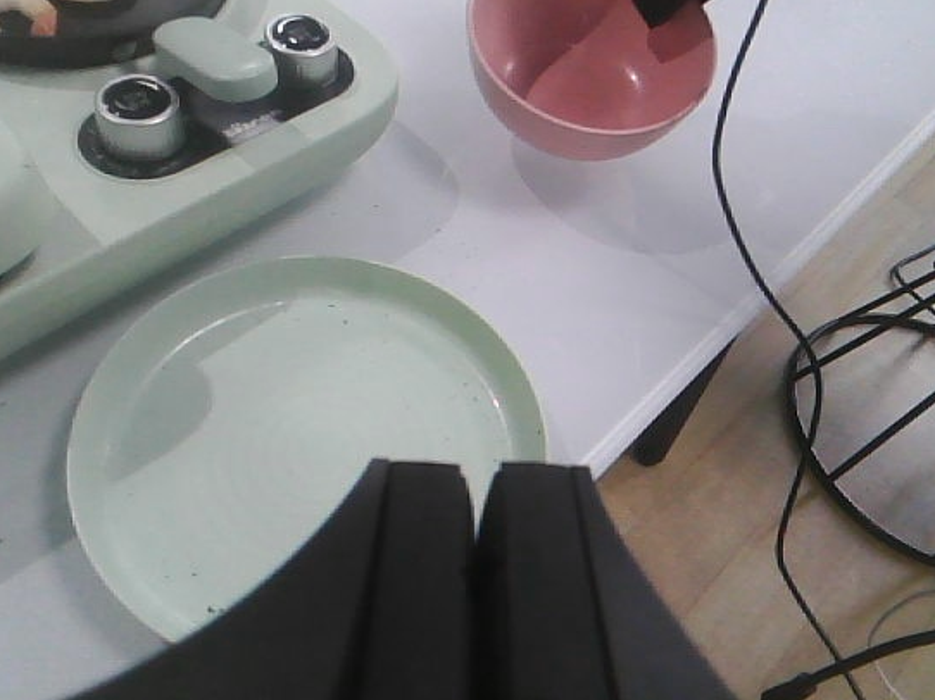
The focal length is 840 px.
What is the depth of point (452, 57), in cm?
53.5
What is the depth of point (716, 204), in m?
0.496
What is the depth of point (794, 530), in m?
1.261
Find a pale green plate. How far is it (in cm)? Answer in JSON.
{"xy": [235, 412], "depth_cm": 35.6}
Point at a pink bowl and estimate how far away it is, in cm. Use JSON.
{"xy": [573, 71], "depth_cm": 50.5}
